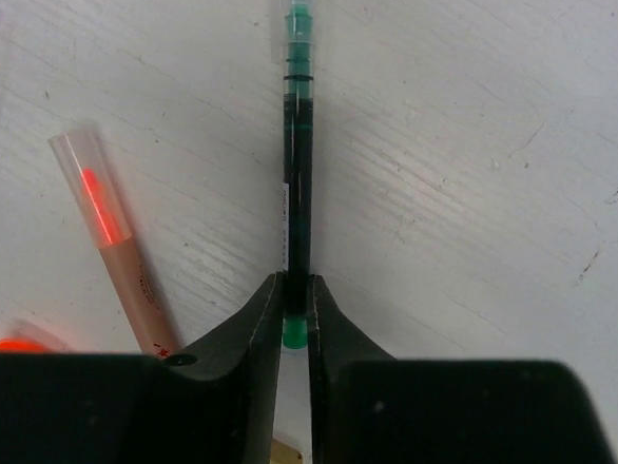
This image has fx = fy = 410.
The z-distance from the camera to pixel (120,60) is 5in.
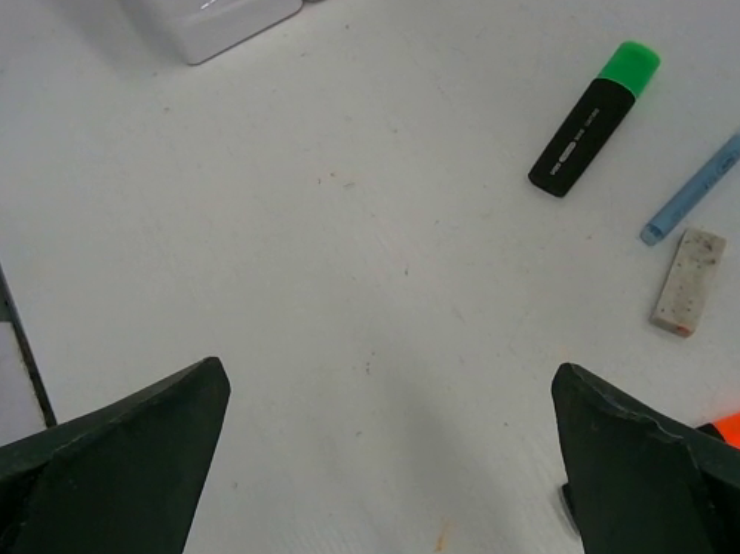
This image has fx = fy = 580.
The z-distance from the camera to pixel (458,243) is 13in.
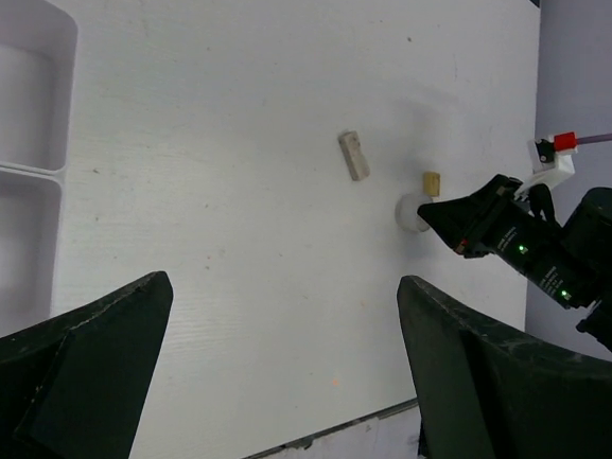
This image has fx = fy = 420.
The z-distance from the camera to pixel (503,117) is 28in.
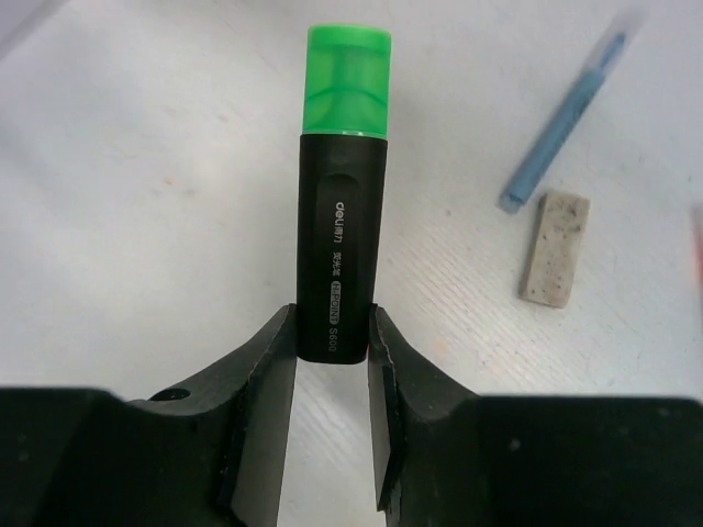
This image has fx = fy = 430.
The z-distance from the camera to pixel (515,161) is 9in.
